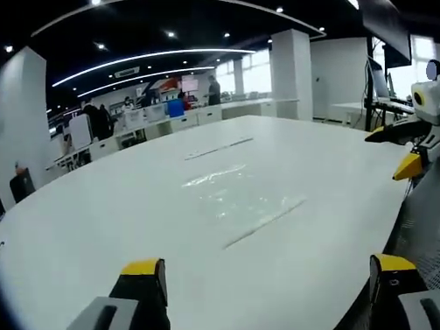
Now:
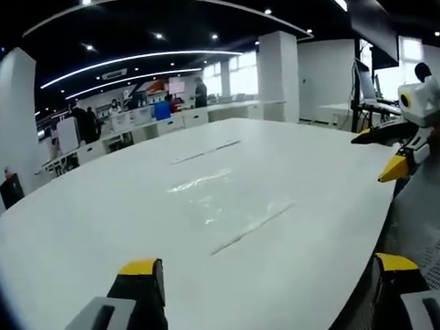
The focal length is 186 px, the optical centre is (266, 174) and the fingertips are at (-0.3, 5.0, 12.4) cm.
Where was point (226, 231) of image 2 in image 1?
[238, 225]
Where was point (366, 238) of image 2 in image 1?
[378, 236]
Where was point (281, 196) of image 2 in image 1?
[294, 192]
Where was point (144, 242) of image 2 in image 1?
[154, 238]
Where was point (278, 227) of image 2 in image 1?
[290, 223]
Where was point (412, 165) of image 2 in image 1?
[425, 164]
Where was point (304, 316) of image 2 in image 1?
[312, 312]
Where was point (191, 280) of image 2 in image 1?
[199, 275]
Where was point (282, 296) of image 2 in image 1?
[291, 291]
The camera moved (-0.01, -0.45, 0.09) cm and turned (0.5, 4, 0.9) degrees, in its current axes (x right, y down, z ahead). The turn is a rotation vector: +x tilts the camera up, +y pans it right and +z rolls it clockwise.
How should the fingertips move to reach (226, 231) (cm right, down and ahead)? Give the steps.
Match in image 1: (238, 225)
Lens distortion: small
With the camera's turn undone = (238, 225) rotated by (-0.5, -4, -0.9) degrees = (225, 228)
Disparity in y = 228 - 231 = -3 px, too small to triangulate
Depth ≈ 27.6 cm
Right of the camera ≈ -6.3 cm
Down from the camera ≈ 8.8 cm
From the fingertips = (right, down, depth) - fingertips = (-6.3, 8.8, 27.6) - (-0.3, 5.0, 12.4) = (-6.0, 3.8, 15.2) cm
Would closing now pinch that exact spot? no
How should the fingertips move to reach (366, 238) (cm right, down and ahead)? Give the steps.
Match in image 1: (378, 236)
Lens distortion: too large to triangulate
Depth ≈ 23.6 cm
Right of the camera ≈ 14.7 cm
Down from the camera ≈ 9.5 cm
From the fingertips = (right, down, depth) - fingertips = (14.7, 9.5, 23.6) - (-0.3, 5.0, 12.4) = (15.0, 4.5, 11.2) cm
Would closing now pinch that exact spot? no
